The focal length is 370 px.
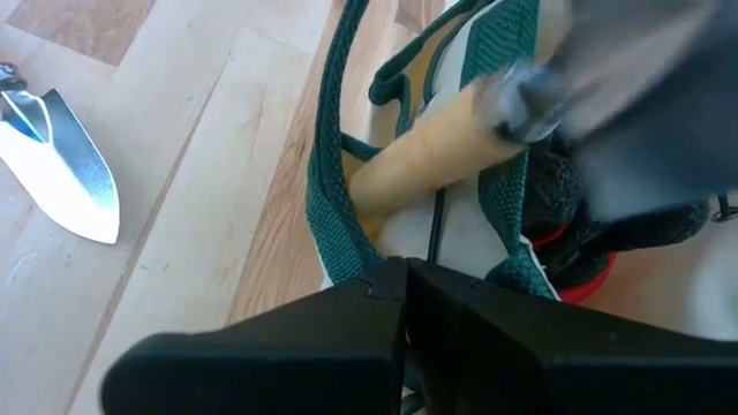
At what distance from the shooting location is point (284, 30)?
22.6cm

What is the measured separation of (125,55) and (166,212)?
8.4 cm

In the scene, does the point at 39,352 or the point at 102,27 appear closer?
the point at 39,352

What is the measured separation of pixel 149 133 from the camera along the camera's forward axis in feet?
0.590

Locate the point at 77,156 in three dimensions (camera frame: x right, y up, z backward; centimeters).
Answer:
(-12.5, 2.3, -15.9)

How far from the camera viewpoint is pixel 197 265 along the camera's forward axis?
0.172 meters

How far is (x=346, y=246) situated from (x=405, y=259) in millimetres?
17

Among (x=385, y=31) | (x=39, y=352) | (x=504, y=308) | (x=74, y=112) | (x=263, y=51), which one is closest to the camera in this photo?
(x=504, y=308)

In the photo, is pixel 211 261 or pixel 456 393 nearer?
pixel 456 393

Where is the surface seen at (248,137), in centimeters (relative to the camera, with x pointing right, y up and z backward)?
(-6.4, 3.8, -19.8)

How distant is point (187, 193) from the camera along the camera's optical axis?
0.179 meters

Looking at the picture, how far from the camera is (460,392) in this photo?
0.213ft

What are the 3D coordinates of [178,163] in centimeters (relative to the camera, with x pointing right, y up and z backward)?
(-9.3, 2.2, -18.1)

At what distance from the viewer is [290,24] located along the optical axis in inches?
8.99

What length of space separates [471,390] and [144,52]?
21.4cm

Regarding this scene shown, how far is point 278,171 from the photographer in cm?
20.0

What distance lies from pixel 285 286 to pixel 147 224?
0.069 metres

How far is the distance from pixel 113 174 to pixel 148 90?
0.153ft

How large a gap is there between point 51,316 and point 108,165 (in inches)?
2.62

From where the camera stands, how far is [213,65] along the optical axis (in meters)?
0.202

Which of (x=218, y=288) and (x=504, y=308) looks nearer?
(x=504, y=308)

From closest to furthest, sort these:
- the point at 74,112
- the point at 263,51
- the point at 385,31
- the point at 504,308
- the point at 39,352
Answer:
the point at 504,308 < the point at 39,352 < the point at 74,112 < the point at 263,51 < the point at 385,31

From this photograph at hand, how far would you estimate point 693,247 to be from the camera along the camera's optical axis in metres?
0.137
